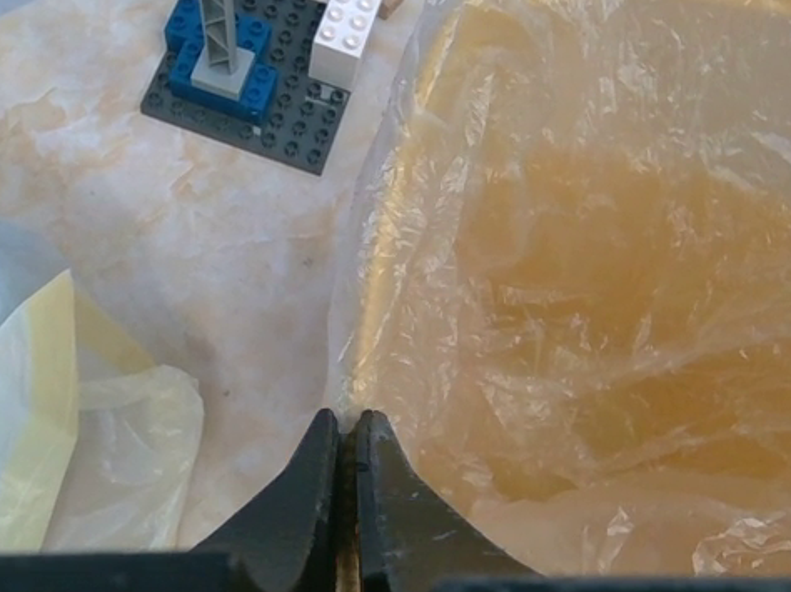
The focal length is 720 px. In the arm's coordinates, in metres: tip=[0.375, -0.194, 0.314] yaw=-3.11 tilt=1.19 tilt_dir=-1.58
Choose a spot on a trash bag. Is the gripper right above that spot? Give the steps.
Trash bag: at (690, 319)
Going straight down, the gripper lands at: (295, 526)
Gap right in the picture ≈ 0.125 m
Gap up in the picture ≈ 0.055 m
Picture right, in the arm's axes = (cos(yaw), sin(yaw)) = (cos(-3.11), sin(-3.11)) = (-1.000, -0.032)
Picture up, in the arm's axes = (-sin(yaw), cos(yaw)) = (0.032, -1.000)
Move = gap right × picture right + gap up × picture up = 0.125 × (-1.000, -0.032) + 0.055 × (0.032, -1.000) = (-0.123, -0.059) m
Target = tip + move = (0.375, -0.194) + (-0.123, -0.059) = (0.252, -0.253) m
Length of the move = √((-0.123)² + (-0.059)²) = 0.136 m
Lined up (within 0.02 m)? 0.136 ≥ 0.02, so no
